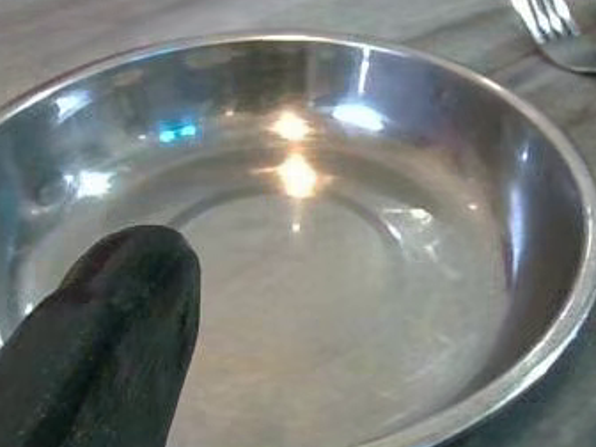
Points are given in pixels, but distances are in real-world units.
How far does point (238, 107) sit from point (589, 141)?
0.394 ft

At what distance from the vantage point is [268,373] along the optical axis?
0.170 metres

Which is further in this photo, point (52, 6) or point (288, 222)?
point (52, 6)

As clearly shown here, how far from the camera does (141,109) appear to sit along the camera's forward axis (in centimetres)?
22.3

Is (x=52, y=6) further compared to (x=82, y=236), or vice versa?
(x=52, y=6)

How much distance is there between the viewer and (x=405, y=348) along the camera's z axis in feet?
0.562

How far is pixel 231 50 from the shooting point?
0.747 ft

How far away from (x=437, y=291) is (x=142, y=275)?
11.2 centimetres

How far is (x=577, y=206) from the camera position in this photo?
167mm

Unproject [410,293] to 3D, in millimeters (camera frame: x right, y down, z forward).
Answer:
(29, 18, 185)

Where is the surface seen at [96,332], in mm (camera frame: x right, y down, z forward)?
(-19, 11, 72)

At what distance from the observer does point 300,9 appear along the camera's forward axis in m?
0.329

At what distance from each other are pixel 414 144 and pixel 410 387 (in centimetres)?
8.5

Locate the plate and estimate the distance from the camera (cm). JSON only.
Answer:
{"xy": [288, 250], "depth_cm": 20.0}

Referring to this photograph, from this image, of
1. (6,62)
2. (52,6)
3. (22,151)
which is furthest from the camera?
(52,6)

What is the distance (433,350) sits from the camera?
169mm

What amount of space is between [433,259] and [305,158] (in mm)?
55

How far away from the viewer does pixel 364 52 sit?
224 millimetres
